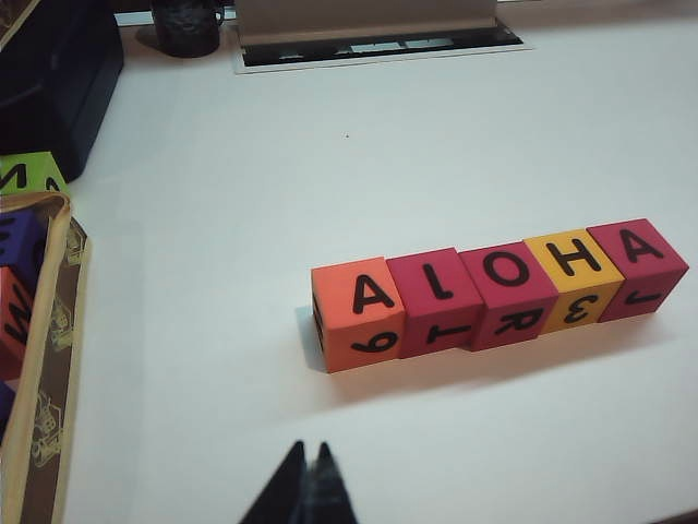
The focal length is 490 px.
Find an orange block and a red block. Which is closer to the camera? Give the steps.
Orange block: at (357, 305), depth ≈ 31.3 cm
Red block: at (652, 268), depth ≈ 34.5 cm
Compare the depths: 31.3 < 34.5
Answer: orange block
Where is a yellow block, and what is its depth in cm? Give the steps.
Pixel: (585, 277)
Endpoints: (568, 232), (585, 323)
Span in the image = √((585 - 568)² + (323 - 232)²) = 93 px
Physical span ≈ 6.8 cm
Distance from the camera = focal length · physical span / span in the image = 490 · 6.8 / 93 = 35.8 cm
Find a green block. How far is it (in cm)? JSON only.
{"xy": [27, 171], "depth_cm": 38.9}
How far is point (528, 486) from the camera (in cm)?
29.3
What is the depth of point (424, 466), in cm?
29.8
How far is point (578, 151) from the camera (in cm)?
52.4
